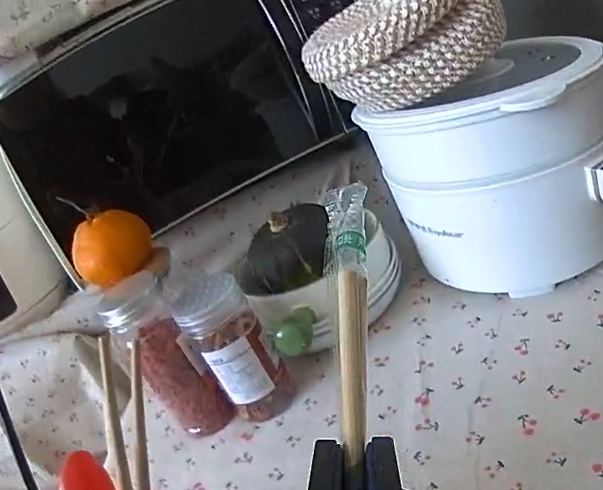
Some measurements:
- Estimate the camera's range to pixel (x=224, y=448).
- 41.1cm.
- How much extra depth does pixel (x=186, y=160) have over pixel (x=289, y=321)?
- 18.7cm.
- 50cm: is pixel (x=576, y=222) farther than that from the camera? Return a boolean.
- False
- Pixel (x=307, y=179) to pixel (x=224, y=448), how far?
- 37.7cm.
- quick check: pixel (x=266, y=367) or pixel (x=307, y=179) closer to cam?
- Pixel (x=266, y=367).
- Estimate the true distance between pixel (x=262, y=419) and pixel (x=576, y=222).
- 30.3cm.
- how far is pixel (x=186, y=160) from pixel (x=266, y=367) in real life
- 28.9cm.
